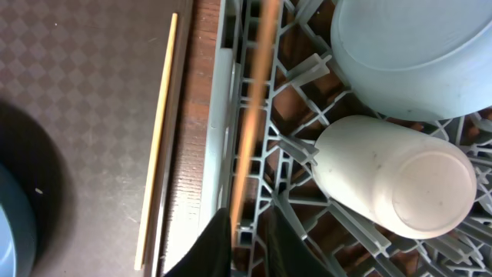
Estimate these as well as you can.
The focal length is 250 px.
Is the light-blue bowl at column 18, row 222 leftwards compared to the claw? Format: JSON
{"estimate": true}
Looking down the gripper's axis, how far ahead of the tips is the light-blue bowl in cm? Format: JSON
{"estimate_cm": 7.6}
